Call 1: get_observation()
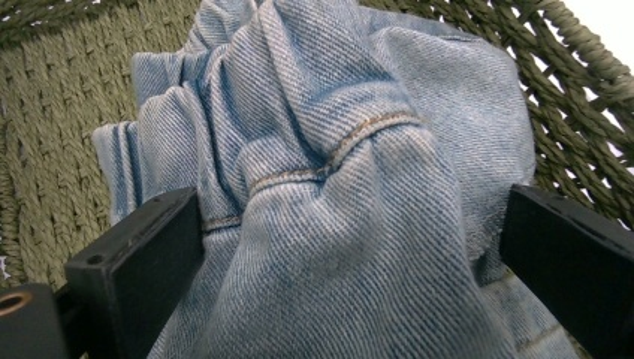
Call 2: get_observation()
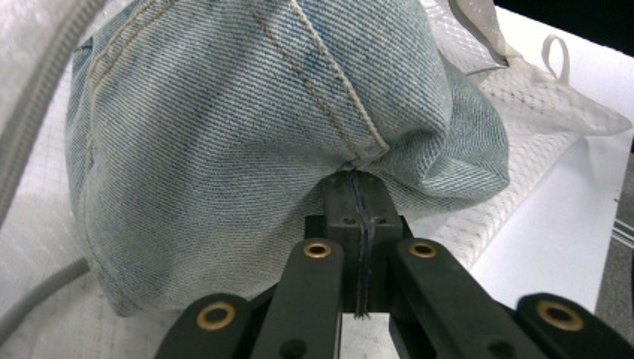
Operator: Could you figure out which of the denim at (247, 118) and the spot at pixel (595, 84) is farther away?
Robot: the spot at pixel (595, 84)
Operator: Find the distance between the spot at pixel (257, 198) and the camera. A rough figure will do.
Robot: about 0.09 m
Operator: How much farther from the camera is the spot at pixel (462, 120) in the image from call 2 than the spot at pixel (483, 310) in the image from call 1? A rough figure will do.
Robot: 0.04 m
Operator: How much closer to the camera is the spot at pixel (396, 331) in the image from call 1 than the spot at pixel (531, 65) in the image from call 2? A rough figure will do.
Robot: 0.17 m
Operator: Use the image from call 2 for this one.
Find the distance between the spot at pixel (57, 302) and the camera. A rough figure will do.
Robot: about 0.12 m
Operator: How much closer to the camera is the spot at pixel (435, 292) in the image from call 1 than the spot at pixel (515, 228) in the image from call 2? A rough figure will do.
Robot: 0.10 m
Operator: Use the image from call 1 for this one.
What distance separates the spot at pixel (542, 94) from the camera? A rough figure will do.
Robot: about 0.13 m
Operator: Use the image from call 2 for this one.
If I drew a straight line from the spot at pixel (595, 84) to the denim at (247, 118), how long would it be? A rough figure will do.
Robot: about 0.31 m
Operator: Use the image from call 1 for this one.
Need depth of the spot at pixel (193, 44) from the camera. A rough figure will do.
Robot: about 0.15 m
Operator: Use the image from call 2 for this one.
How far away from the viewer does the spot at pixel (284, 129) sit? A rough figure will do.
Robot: about 0.08 m
